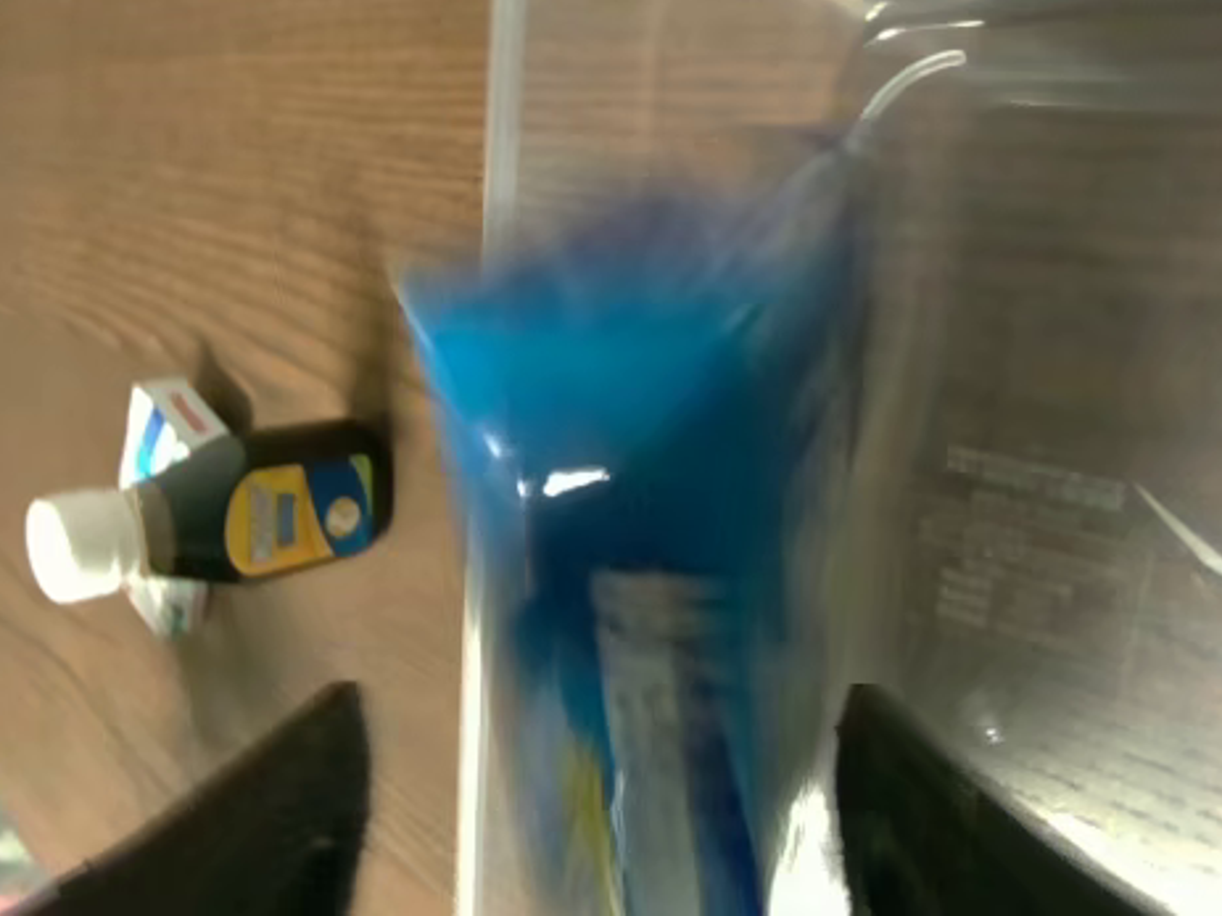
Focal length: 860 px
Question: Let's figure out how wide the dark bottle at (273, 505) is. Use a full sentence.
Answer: Measured across, the dark bottle at (273, 505) comes to 4.2 cm.

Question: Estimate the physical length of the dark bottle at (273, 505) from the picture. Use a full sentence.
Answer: Measured along its longest side, the dark bottle at (273, 505) is about 11.3 cm.

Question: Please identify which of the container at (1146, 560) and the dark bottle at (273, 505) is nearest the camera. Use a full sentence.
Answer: The container at (1146, 560) and the dark bottle at (273, 505) differ in depth, and the closer of them is the container.

